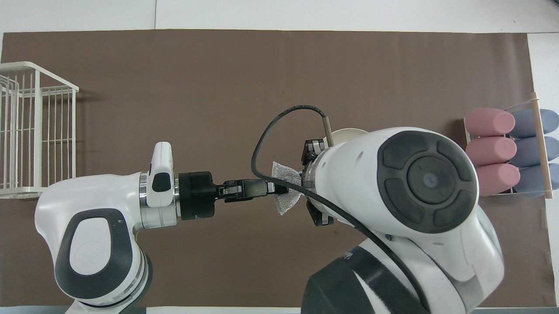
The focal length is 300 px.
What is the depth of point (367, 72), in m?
0.885
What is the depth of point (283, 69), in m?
0.886
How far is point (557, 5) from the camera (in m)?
0.904
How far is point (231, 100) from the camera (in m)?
0.880
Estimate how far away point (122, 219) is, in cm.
39.5
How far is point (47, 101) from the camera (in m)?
0.873
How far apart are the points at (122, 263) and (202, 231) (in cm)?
47.6
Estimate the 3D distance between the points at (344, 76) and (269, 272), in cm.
60.2
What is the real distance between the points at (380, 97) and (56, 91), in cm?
95.2
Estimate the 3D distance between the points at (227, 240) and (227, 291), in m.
0.136
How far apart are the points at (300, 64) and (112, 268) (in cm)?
71.7
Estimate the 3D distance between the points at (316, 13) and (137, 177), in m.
0.741
